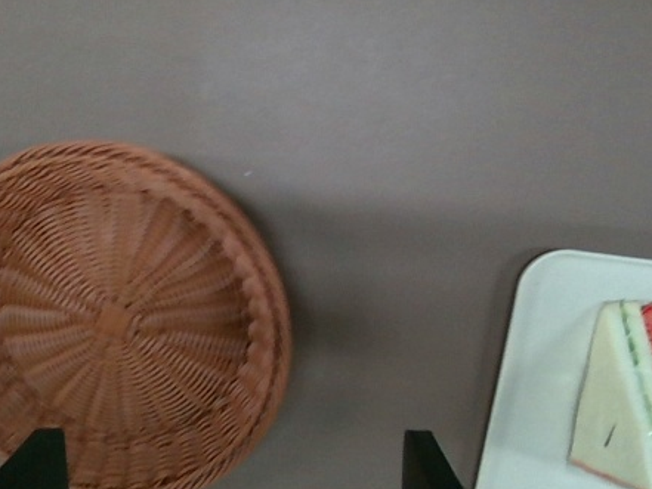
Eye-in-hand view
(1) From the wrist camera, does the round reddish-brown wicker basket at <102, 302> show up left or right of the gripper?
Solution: left
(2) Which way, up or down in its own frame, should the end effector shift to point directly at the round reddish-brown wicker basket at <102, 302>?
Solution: down
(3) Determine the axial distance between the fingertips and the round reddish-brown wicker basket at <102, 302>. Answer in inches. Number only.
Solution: 12.2
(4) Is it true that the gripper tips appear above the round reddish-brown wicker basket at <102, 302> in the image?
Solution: no
